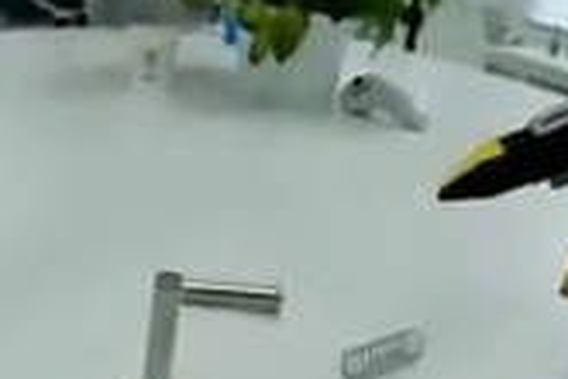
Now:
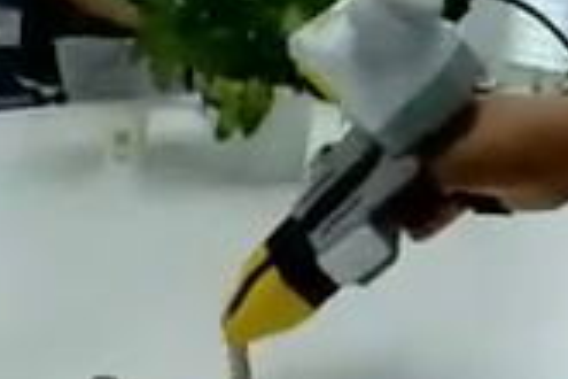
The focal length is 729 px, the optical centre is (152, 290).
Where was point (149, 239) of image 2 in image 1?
[184, 156]
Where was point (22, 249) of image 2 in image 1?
[54, 159]
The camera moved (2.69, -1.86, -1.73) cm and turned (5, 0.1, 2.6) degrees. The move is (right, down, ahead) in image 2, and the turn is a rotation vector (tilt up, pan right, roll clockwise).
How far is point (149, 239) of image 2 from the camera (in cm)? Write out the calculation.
In image 1: (184, 156)
Lens distortion: small
Corrected for the turn = (184, 156) rotated by (-5, -0.1, -2.6) degrees = (178, 220)
Disparity in x = 178 - 149 = 29 px
Pixels from centre = 178 - 152 = 26 px
Depth = (focal length × move right - pixels from centre × move ahead) / disparity = (729 × 2.69 - 26 × (-1.73)) / 29 = (1961.01 - (-44.98)) / 29 = 2005.99 / 29 = 69.2 cm
